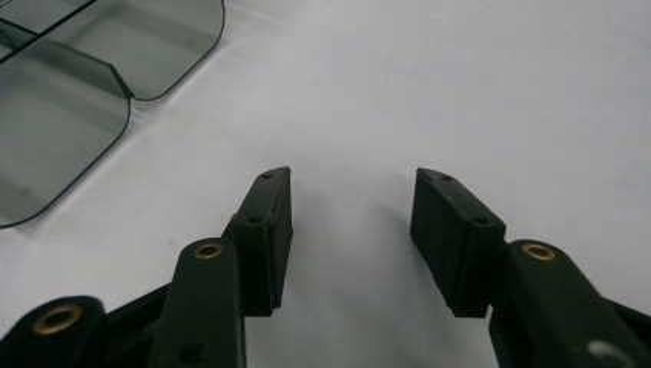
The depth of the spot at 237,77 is 14.6cm.
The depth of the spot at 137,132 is 12.9cm.
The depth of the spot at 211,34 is 15.7cm.
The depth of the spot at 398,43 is 15.9cm.
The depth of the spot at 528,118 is 13.7cm.
